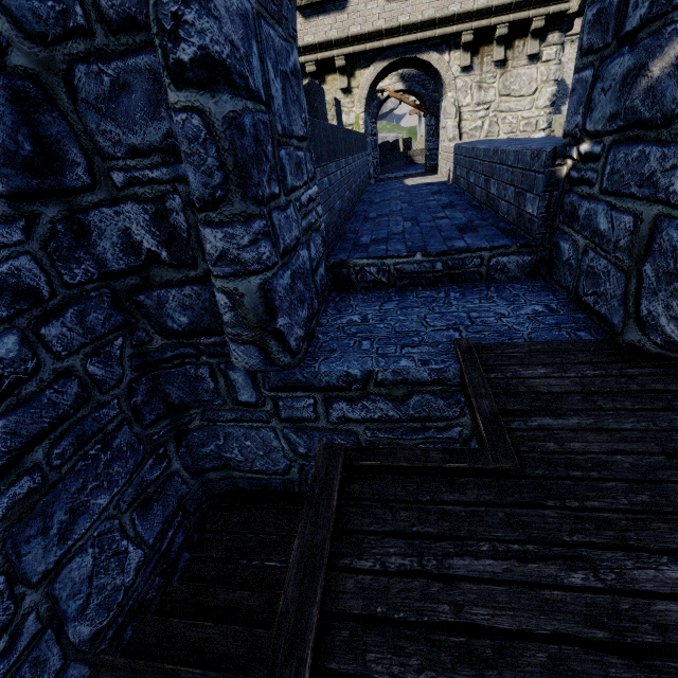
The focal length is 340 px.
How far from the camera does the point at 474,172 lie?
23.5 ft

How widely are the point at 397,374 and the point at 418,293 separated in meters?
1.68

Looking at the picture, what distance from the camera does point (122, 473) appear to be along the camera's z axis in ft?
10.2

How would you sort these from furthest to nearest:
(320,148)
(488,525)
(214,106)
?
(320,148)
(214,106)
(488,525)

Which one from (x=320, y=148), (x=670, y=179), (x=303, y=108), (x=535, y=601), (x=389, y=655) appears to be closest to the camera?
(x=389, y=655)

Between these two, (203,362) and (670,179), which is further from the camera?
(203,362)

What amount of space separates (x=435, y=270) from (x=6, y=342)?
4247 mm

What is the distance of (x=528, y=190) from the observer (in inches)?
168

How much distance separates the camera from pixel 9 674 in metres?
2.18

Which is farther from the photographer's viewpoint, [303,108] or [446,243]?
[446,243]

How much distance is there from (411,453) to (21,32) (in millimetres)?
3632

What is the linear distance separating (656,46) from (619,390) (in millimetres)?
2416

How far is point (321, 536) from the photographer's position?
1.72 m

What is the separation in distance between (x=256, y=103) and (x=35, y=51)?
1.41 metres

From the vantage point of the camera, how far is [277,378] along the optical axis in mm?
3324

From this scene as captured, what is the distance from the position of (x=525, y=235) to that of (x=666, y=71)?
2196 millimetres

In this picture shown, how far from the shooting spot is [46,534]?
2.44 meters

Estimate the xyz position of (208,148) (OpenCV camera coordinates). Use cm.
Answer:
(-82, -119, 212)

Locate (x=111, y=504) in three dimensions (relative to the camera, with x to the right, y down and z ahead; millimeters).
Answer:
(-2004, 1462, 2990)

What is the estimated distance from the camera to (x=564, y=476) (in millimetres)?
1917

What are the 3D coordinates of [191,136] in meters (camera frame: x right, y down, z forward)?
(-0.92, -1.26, 2.10)

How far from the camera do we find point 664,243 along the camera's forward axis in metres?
2.36

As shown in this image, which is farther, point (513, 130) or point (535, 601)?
point (513, 130)
